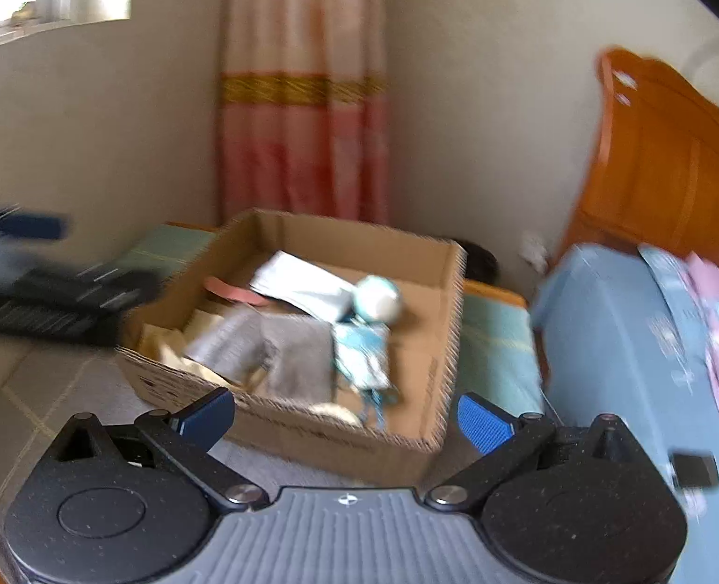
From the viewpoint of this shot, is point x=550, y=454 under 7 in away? yes
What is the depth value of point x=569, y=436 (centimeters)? Depth: 7.6 cm.
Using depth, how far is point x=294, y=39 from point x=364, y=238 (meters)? I'd say 0.444 m.
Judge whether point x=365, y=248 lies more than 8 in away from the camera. yes
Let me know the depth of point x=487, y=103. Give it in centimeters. Estimated at 85.1 cm.
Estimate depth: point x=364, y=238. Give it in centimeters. It's 38.8 cm away.
